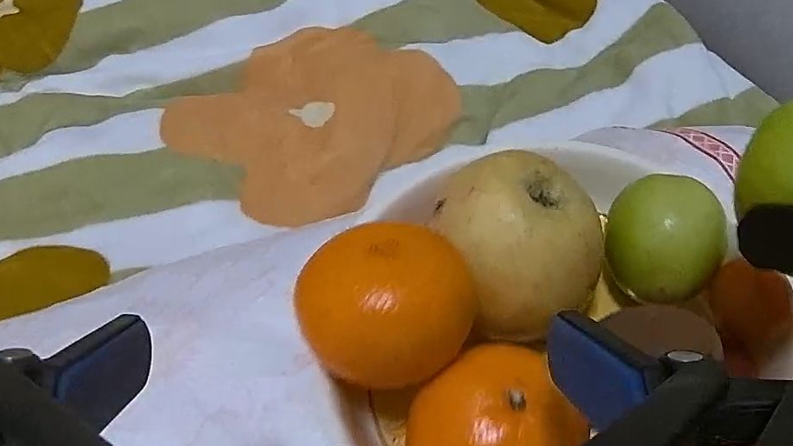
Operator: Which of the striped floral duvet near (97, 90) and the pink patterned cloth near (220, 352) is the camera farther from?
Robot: The striped floral duvet.
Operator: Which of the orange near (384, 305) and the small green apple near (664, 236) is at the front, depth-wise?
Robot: The orange.
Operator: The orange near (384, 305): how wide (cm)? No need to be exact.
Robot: About 6cm.
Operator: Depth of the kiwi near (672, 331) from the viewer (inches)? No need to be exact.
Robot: About 7in.
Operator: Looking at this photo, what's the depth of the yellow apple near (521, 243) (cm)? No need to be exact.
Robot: About 22cm.
